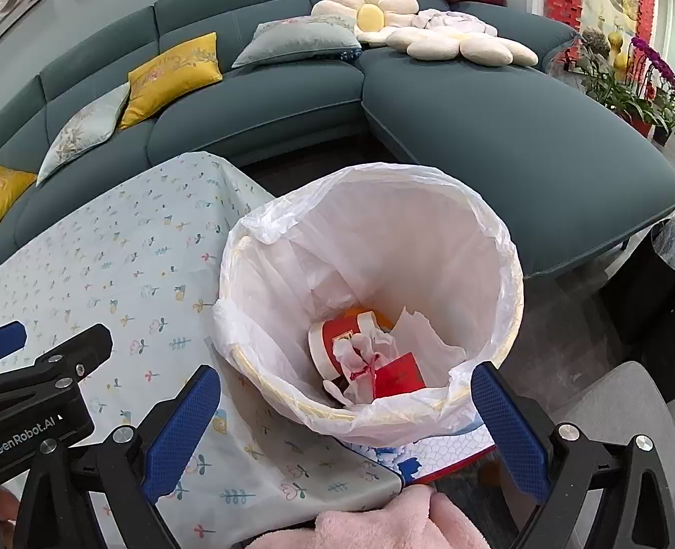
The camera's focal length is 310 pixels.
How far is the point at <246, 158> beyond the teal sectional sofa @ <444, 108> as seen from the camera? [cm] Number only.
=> 36.0
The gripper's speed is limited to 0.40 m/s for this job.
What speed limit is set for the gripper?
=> The gripper's speed limit is 0.40 m/s.
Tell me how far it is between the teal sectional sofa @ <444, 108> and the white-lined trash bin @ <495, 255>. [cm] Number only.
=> 46.1
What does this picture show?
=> A gripper is held over a white-lined trash bin with some rubbish in it, beside a table with a patterned cloth and a teal sofa in a living room.
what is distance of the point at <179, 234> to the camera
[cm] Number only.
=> 33.6
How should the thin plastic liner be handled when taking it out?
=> Gather its rim together and lift slowly so that it doesn't tear or spill.
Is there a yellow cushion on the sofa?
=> Yes, there is.
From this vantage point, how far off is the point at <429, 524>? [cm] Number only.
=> 13.9
